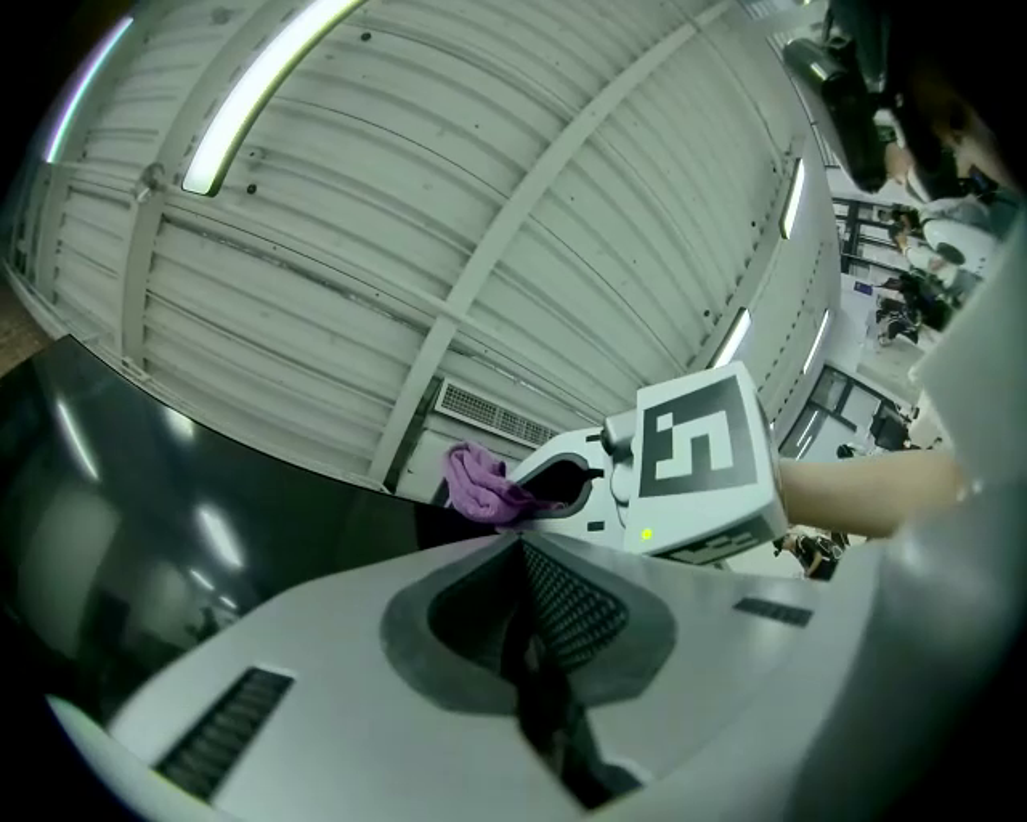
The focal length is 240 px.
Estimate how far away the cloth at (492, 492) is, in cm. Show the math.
Actual span ≈ 3.9 cm
Edge pixels: (472, 521), (506, 475)
Span in the image = √((506 − 472)² + (521 − 475)²) = 57 px
Depth = focal length × actual span / span in the image = 240 × 3.9 / 57 = 16.4 cm
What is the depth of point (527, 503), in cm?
16.6
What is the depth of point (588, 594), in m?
0.06
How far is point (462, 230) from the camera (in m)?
0.98
